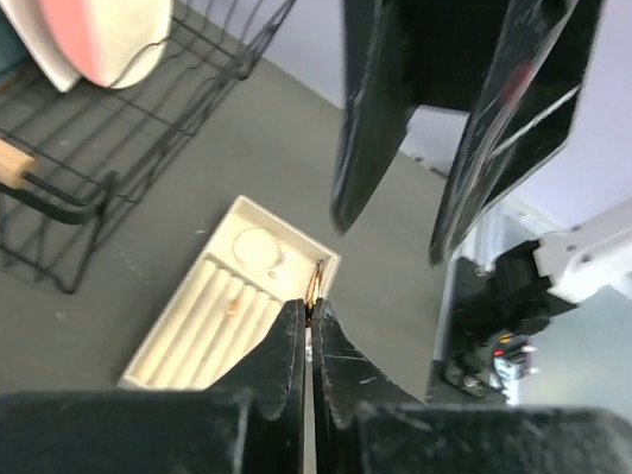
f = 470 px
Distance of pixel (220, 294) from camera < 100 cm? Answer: Yes.
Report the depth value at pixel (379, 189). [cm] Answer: 66.9 cm.
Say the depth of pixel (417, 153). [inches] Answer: 31.5 in.
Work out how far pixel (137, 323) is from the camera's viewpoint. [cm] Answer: 41.5 cm.
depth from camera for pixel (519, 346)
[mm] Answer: 635 mm.
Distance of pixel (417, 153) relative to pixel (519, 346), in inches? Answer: 13.8 in.
